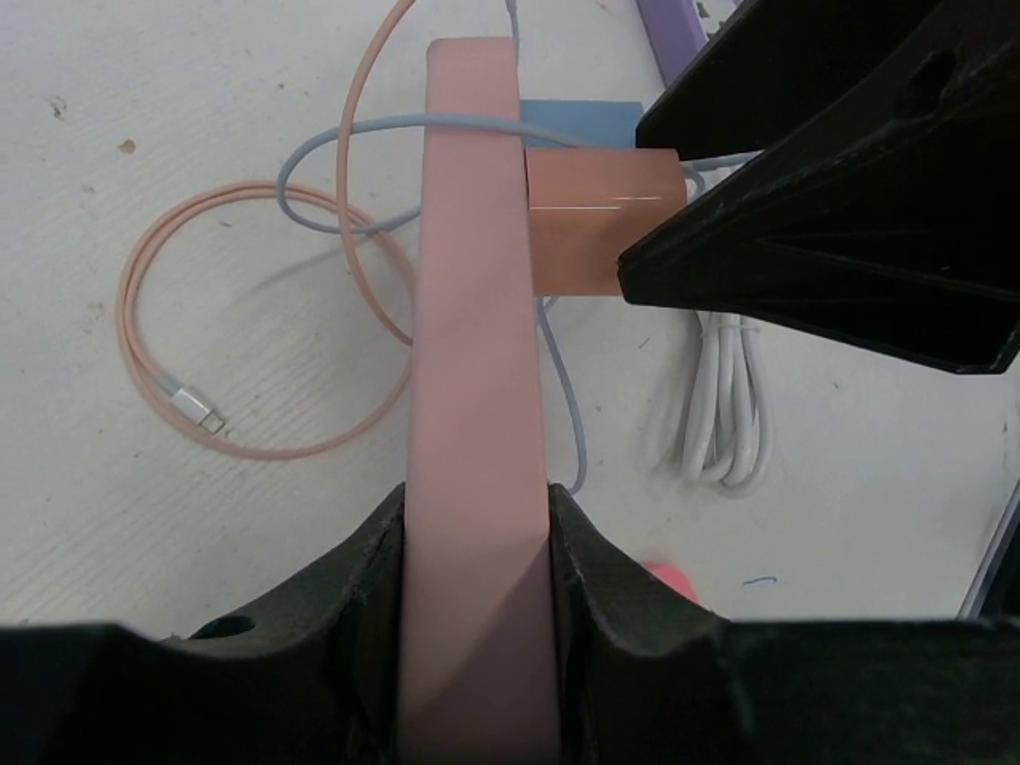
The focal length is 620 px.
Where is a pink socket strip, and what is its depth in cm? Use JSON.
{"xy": [475, 702], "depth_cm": 9.9}
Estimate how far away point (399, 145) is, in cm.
29.9
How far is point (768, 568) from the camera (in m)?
0.341
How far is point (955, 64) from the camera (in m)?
0.082
